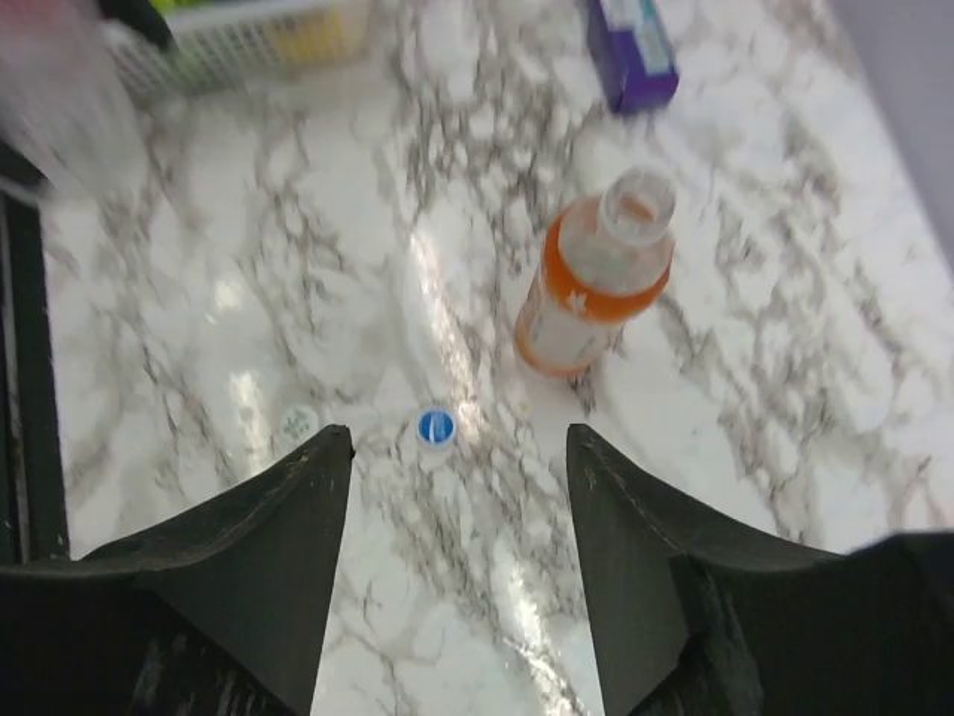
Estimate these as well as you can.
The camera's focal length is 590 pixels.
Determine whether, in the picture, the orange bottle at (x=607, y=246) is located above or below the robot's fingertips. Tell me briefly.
The orange bottle at (x=607, y=246) appears above the robot's fingertips in the picture.
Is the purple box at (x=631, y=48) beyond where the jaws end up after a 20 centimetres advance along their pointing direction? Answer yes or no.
Yes
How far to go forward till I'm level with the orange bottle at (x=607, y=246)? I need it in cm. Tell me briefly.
Looks like 12.6 centimetres.
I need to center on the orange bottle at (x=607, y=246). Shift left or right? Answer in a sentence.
It's right for the orange bottle at (x=607, y=246).
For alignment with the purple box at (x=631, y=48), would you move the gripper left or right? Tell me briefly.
right
